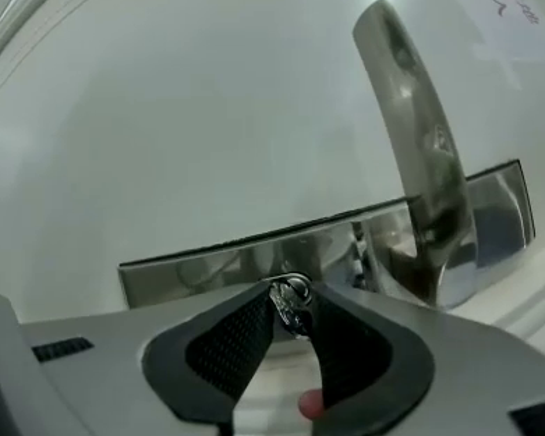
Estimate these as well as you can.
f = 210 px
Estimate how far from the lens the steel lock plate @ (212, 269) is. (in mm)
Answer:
134 millimetres.
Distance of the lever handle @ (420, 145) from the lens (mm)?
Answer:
Around 59 millimetres.
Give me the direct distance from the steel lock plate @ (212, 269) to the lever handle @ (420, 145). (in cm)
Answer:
My estimate is 13.0 centimetres.
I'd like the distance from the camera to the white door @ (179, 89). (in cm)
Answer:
That's 14.4 centimetres.
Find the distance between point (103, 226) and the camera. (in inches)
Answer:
6.2 inches, roughly.
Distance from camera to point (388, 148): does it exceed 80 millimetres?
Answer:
yes
